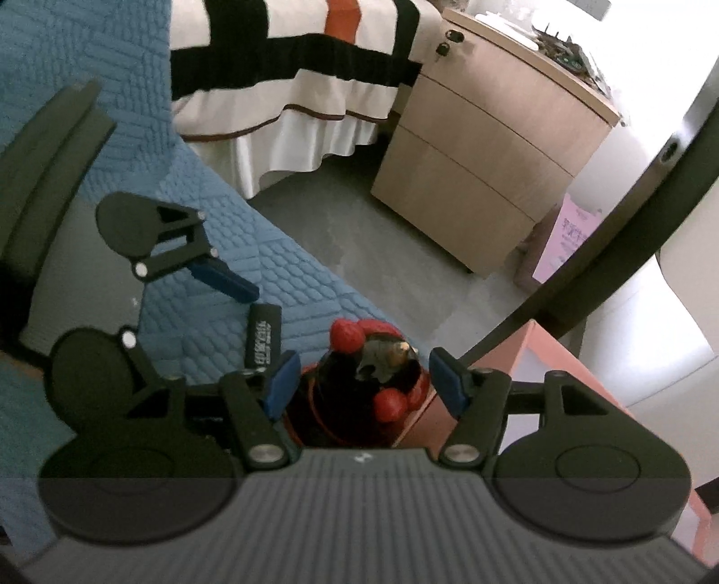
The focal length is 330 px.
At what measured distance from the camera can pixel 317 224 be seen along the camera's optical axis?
0.868 meters

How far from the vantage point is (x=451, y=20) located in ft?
1.687

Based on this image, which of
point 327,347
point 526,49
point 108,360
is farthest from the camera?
point 526,49

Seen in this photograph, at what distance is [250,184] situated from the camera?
0.521 metres

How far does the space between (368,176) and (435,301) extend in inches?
17.95

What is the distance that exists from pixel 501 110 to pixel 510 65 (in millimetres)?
103

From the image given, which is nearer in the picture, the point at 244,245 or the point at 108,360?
the point at 108,360

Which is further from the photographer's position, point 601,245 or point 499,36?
point 499,36

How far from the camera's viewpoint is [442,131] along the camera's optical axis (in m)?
0.701

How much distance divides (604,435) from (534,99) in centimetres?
67.9

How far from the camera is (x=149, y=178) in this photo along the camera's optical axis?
291 millimetres

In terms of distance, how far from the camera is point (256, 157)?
1.787 ft

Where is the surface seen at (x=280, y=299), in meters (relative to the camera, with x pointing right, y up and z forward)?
(-0.067, -0.015, 0.255)

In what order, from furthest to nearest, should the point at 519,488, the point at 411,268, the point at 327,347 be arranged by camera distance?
the point at 411,268
the point at 327,347
the point at 519,488

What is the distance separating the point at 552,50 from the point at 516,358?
2.718ft

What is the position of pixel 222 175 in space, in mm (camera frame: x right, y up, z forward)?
(-232, 168, 487)

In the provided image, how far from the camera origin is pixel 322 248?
83.4cm

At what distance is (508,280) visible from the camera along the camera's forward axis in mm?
947

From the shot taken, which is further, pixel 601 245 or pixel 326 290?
pixel 326 290

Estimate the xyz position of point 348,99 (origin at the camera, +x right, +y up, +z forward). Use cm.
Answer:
(-3.6, 36.8, 61.4)

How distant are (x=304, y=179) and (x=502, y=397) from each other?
0.949 meters

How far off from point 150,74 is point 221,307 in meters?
0.257

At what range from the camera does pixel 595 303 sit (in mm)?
146
